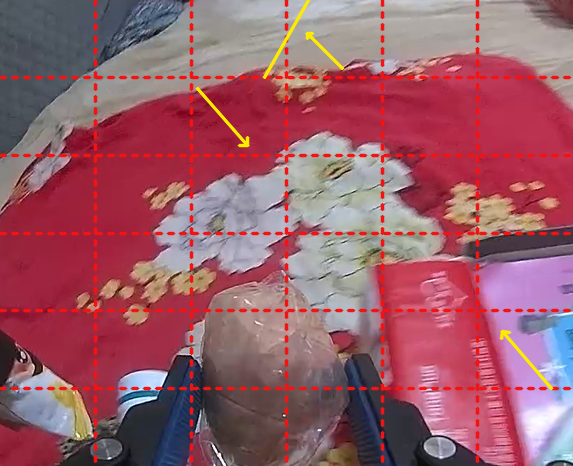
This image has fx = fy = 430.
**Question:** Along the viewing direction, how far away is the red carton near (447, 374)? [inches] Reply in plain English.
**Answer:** Estimated at 7.7 inches.

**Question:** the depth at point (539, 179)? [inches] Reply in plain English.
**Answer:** About 16.1 inches from the camera.

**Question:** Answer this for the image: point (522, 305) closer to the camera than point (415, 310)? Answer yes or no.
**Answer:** no

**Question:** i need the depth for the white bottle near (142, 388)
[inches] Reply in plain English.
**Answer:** 10.8 inches from the camera.

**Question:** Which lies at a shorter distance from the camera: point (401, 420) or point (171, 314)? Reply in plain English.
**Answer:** Point (401, 420) is nearer the lens.

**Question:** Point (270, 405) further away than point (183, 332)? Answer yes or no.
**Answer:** no

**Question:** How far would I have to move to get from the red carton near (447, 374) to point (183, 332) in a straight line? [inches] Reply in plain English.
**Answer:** It comes to 9.0 inches.

